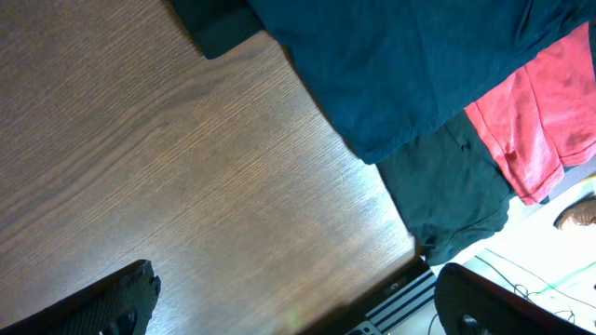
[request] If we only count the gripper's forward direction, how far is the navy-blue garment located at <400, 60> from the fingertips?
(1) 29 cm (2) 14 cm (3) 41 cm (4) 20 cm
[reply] 4
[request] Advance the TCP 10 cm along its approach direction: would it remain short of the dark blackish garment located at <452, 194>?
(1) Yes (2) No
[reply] 1
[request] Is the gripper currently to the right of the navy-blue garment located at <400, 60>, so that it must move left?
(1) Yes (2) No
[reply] 2
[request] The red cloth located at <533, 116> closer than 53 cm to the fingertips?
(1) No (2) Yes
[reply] 2
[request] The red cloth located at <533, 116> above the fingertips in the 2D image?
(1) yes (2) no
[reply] 1
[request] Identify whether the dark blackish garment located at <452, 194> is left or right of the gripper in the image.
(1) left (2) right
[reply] 2
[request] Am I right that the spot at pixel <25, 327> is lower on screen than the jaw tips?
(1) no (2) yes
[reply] 2
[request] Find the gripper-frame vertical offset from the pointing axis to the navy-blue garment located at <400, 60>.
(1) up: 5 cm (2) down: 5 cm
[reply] 1
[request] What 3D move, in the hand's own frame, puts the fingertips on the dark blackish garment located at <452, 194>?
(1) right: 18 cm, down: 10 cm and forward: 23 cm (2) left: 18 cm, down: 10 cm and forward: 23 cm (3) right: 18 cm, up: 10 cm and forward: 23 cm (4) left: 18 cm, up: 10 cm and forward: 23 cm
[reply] 1
